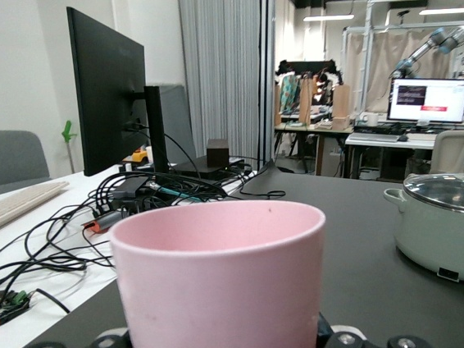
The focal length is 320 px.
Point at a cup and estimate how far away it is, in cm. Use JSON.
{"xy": [220, 278], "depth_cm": 7.7}
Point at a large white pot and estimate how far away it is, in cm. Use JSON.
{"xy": [455, 229], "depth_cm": 52.0}
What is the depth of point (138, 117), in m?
0.950
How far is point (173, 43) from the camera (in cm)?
237.6
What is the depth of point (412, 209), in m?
0.585
